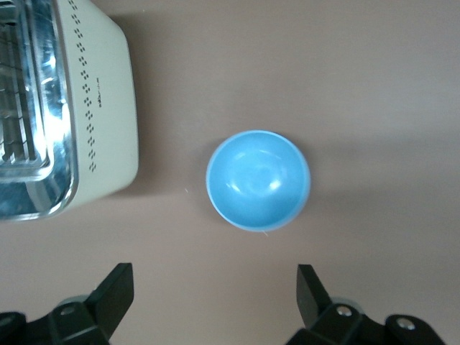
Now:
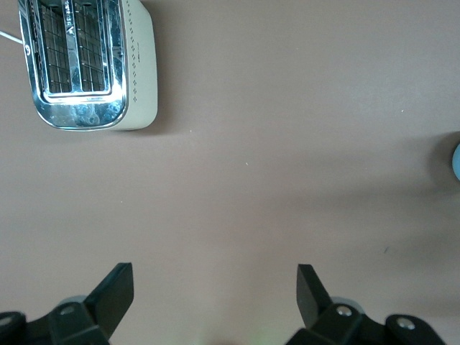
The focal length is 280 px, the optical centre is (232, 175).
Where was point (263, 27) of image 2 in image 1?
[284, 44]
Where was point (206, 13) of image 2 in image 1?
[203, 28]
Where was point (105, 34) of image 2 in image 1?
[34, 70]
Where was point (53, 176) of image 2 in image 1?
[4, 252]
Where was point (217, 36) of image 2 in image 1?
[219, 59]
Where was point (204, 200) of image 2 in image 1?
[208, 282]
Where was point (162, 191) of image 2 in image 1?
[150, 271]
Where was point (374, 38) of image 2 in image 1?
[446, 53]
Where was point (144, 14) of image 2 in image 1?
[112, 35]
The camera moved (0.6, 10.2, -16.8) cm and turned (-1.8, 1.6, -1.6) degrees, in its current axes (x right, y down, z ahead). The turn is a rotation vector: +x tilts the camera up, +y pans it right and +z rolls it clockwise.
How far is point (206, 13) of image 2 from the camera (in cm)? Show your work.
In image 1: (203, 28)
Lens distortion: small
Corrected for the turn = (203, 28) rotated by (1.8, -1.6, 1.6) degrees = (199, 15)
Parallax in x = 199 − 206 = -7 px, too small to triangulate
Depth ≈ 55.9 cm
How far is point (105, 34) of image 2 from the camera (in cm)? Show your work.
In image 1: (34, 70)
Lens distortion: small
Corrected for the turn = (34, 70) rotated by (1.8, -1.6, 1.6) degrees = (23, 52)
Parallax in x = 23 − 105 = -82 px
Pixels from centre = 23 − 232 = -209 px
Depth = (focal length × move right − pixels from centre × move ahead) ÷ parallax = (280 × 0.6 − (-209) × (-16.8)) ÷ (-82) = (168 − 3511.2) ÷ (-82) = -3343.2 ÷ (-82) = 40.8 cm
